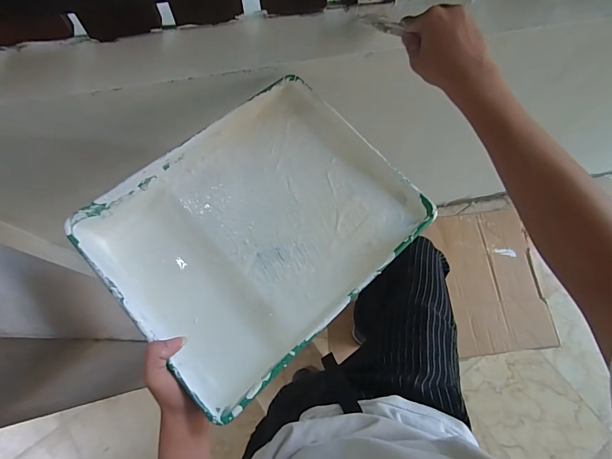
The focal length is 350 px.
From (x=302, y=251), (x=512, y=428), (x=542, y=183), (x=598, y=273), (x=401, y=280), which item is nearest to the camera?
(x=598, y=273)

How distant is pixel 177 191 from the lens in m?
0.450

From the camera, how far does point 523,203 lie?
13.24 inches

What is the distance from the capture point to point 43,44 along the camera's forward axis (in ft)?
1.564

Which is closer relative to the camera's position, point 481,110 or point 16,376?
point 481,110

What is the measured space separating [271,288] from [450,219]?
0.983 m

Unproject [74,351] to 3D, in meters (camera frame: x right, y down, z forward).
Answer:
(-0.339, 0.179, 0.513)

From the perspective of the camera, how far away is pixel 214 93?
1.553 ft

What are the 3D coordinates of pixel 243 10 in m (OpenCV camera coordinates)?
(-0.088, -0.306, 0.489)

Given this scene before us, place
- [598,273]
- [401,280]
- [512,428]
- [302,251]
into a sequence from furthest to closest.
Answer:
1. [512,428]
2. [401,280]
3. [302,251]
4. [598,273]

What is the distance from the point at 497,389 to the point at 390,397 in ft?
2.709

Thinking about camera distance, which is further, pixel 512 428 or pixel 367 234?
pixel 512 428

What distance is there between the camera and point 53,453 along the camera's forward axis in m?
1.588

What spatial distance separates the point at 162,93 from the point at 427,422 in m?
0.551

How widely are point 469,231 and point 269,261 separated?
1005mm

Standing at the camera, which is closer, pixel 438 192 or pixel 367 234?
pixel 367 234

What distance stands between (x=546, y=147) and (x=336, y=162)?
23.3 cm

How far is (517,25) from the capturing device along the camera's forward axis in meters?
0.525

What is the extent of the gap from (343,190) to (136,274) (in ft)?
0.908

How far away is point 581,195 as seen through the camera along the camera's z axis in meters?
0.289

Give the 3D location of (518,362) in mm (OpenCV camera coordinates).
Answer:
(681, 426, 1117)

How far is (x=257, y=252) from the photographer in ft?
1.443

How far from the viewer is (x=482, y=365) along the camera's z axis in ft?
3.654
